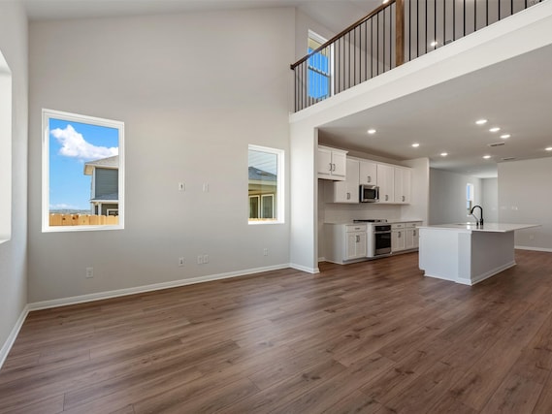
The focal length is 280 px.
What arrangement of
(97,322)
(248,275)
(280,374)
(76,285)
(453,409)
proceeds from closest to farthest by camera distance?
1. (453,409)
2. (280,374)
3. (97,322)
4. (76,285)
5. (248,275)

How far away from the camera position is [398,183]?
24.9 ft

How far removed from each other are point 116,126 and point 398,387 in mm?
4070

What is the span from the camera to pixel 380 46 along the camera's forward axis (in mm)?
7844

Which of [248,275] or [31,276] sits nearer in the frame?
[31,276]

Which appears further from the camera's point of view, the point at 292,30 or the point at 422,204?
the point at 422,204

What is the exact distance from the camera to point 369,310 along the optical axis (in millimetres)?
3205

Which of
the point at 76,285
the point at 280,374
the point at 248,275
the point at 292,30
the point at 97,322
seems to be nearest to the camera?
the point at 280,374

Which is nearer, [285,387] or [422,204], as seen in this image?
[285,387]

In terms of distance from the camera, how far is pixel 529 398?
5.82ft

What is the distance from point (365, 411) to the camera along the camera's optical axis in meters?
1.62

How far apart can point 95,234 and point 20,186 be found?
952 millimetres

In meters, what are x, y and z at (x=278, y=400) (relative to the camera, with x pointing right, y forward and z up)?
(0.01, 1.69, -1.17)

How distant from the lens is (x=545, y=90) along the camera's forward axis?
135 inches

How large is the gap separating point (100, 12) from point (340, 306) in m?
4.59

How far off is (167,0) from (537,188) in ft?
32.6

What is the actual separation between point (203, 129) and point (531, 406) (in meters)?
4.37

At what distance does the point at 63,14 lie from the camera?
311cm

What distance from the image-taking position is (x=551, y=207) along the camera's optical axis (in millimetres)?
7799

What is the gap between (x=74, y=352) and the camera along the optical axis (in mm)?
2202

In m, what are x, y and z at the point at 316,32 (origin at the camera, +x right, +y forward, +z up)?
(0.91, 6.40, 3.97)

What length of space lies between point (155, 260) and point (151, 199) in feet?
2.81

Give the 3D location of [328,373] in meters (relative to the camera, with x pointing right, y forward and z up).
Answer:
(0.36, 1.98, -1.17)
